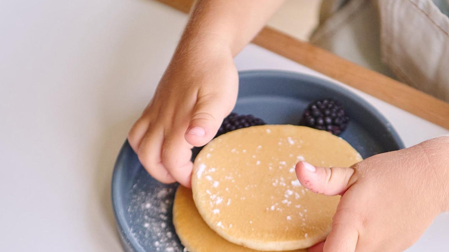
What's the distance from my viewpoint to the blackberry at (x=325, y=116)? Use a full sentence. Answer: Along the camera's viewing axis, the blackberry at (x=325, y=116) is 54.2 centimetres out.
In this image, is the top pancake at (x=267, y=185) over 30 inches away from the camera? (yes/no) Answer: no
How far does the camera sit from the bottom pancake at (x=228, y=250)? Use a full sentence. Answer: From where the picture was taken, the bottom pancake at (x=228, y=250) is about 49.0 centimetres away.
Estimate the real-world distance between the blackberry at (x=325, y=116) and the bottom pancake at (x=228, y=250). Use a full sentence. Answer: The bottom pancake at (x=228, y=250) lies at a distance from the blackberry at (x=325, y=116) of about 11.7 centimetres.
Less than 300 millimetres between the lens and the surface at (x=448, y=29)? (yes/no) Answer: no
